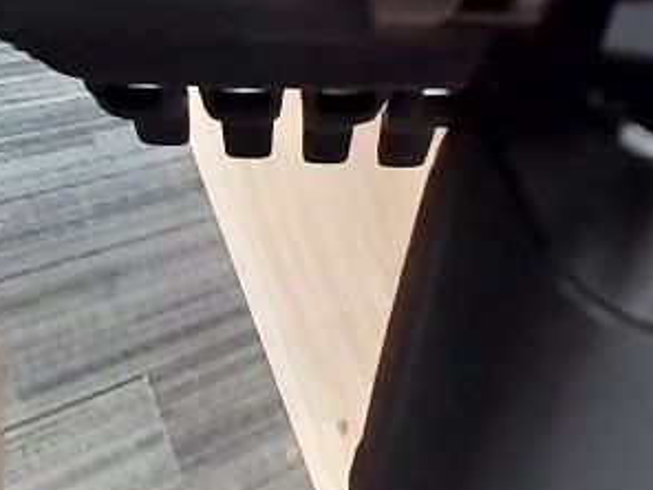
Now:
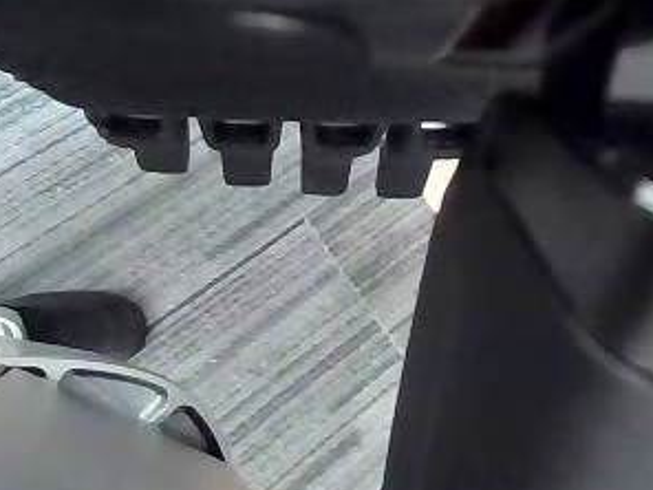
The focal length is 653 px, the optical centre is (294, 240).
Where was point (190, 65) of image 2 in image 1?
on the gripper
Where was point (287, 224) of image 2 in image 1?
[123, 376]
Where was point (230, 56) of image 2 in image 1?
on the gripper
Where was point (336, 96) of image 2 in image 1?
on the gripper
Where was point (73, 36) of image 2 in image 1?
on the gripper
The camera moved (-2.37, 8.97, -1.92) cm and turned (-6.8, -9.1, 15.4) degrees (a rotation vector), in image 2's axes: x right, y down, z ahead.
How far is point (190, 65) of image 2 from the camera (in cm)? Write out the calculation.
Same point in image 1: it moves with the camera, so can't triangulate
Estimated depth: about 6.8 cm
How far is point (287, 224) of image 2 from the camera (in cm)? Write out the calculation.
Same point in image 1: (123, 376)
Lens distortion: small
Corrected for the turn = (123, 376) rotated by (6.8, 9.1, -15.4) degrees = (261, 320)
Shift in y = 320 - 224 = 96 px
Pixels from centre = 320 - 240 = 80 px
Depth = (focal length * move down - pixels from centre * move ahead) / shift = (653 * 8.97 - 80 * (-1.92)) / 96 = (5857.41 - (-153.6)) / 96 = 6011.01 / 96 = 62.6 cm
